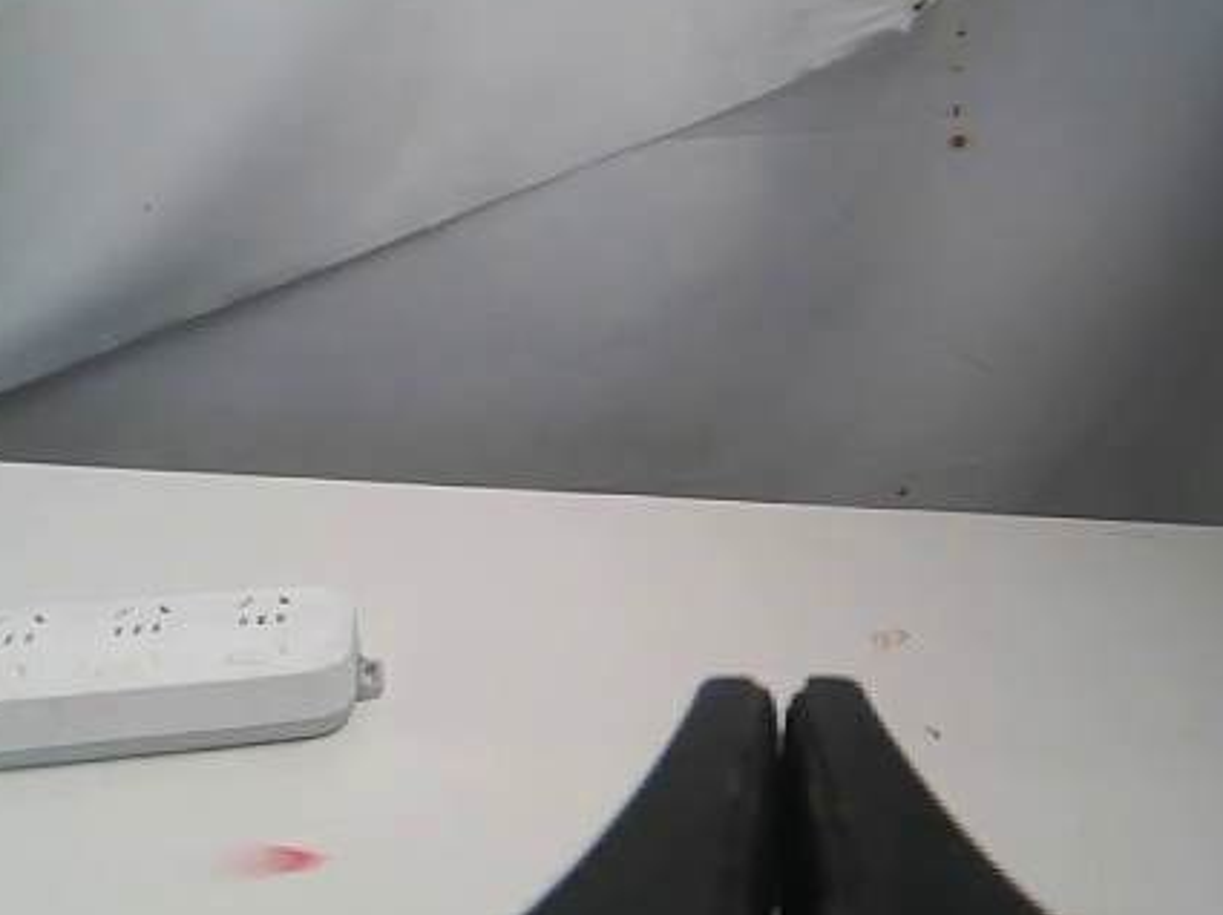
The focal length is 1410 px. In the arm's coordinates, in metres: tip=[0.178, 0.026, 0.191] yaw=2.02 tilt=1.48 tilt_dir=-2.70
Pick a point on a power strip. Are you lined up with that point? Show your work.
Power strip: pixel (84, 680)
Going straight down, the gripper lands: below the picture
Offset right in the picture ≈ -0.222 m
Offset up in the picture ≈ 0.321 m
Picture right, in the arm's axes = (cos(yaw), sin(yaw)) = (cos(2.02), sin(2.02)) = (-0.434, 0.901)
Picture up, in the arm's axes = (-sin(yaw), cos(yaw)) = (-0.901, -0.434)
Move = offset right * picture right + offset up * picture up = -0.222 * (-0.434, 0.901) + 0.321 * (-0.901, -0.434) = (-0.193, -0.339) m
New position = tip + move = (0.178, 0.026) + (-0.193, -0.339) = (-0.015, -0.313) m
Length of the move = sqrt((-0.193)^2 + (-0.339)^2) = 0.390 m
Lined up (within 0.02 m)? 0.390 >= 0.02, so no
